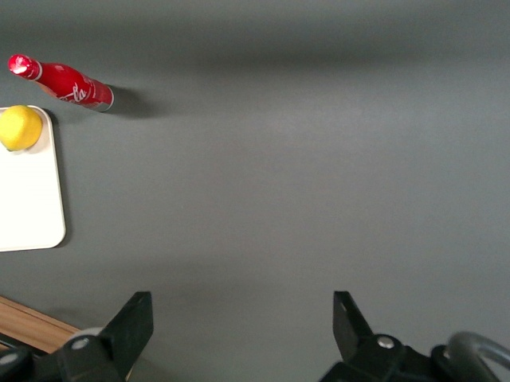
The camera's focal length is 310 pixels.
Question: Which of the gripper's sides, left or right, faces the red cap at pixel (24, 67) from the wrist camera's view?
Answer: Left.

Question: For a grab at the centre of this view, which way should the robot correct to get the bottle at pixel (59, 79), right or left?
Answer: Left.

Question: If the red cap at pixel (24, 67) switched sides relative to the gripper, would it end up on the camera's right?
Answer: Yes.

